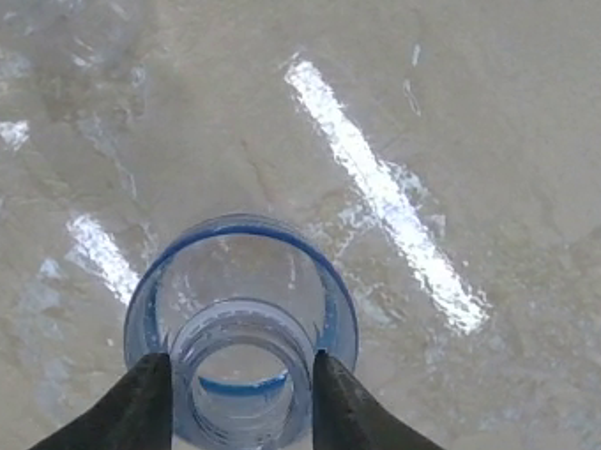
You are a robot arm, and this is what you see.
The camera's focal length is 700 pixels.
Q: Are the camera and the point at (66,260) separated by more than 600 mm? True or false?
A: False
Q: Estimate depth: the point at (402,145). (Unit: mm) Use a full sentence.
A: Measured from the camera, the point at (402,145) is 335 mm away.
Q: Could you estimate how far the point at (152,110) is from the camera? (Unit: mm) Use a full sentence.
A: The distance from the camera to the point at (152,110) comes out to 330 mm.
